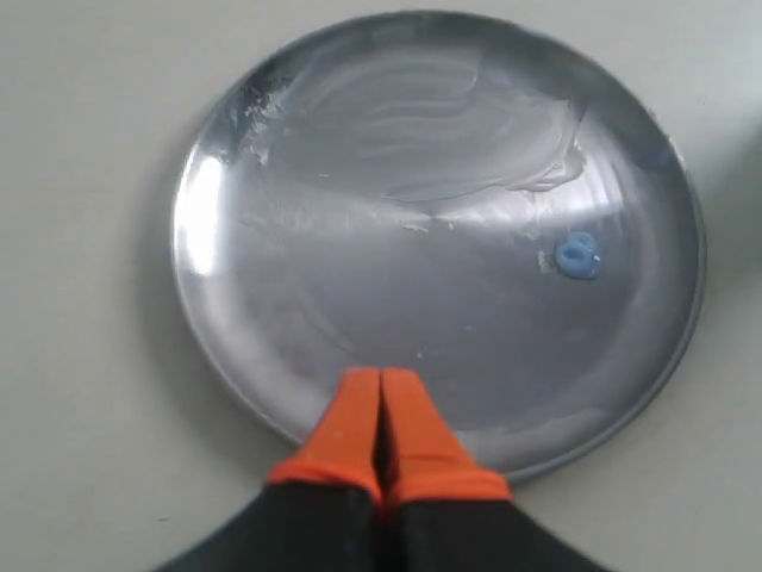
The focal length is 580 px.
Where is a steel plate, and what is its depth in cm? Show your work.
Location: (298, 333)
Endpoints: (175, 188), (703, 290)
Span in pixels = √((703 − 175)² + (290 − 188)²) = 538 px
Actual span ≈ 25.8 cm
Depth = focal length × actual span ÷ span in pixels = 580 × 25.8 ÷ 538 = 27.8 cm
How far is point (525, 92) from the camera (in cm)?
33.2
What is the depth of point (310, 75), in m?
0.329
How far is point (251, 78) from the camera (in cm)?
32.1
